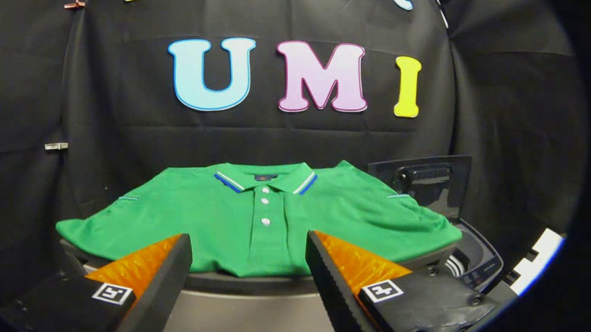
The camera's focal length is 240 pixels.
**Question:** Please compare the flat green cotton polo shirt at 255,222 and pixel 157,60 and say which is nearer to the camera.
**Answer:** The flat green cotton polo shirt at 255,222.

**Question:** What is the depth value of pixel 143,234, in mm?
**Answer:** 171 mm.

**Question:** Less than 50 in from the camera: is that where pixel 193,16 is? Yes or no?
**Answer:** Yes.

